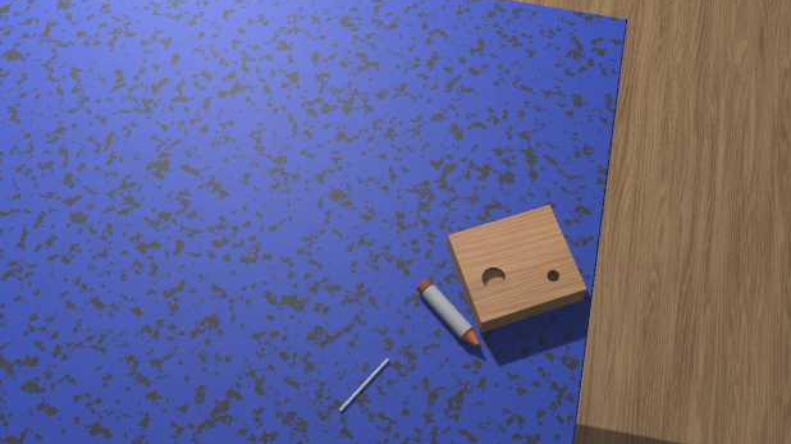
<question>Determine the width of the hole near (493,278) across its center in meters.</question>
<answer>0.026 m</answer>
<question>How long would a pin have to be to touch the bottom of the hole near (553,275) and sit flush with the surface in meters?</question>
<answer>0.013 m</answer>
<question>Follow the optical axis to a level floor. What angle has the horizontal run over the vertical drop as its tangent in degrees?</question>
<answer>27°</answer>
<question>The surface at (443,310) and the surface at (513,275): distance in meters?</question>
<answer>0.084 m</answer>
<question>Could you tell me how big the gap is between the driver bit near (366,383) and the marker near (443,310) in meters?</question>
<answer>0.073 m</answer>
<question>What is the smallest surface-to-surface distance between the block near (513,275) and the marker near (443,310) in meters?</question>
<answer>0.006 m</answer>
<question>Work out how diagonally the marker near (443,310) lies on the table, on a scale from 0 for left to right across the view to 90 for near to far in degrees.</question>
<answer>51°</answer>
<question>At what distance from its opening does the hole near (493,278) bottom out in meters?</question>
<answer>0.008 m</answer>
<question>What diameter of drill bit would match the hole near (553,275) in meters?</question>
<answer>0.014 m</answer>
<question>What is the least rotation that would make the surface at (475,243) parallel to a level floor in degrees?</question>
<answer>0°</answer>
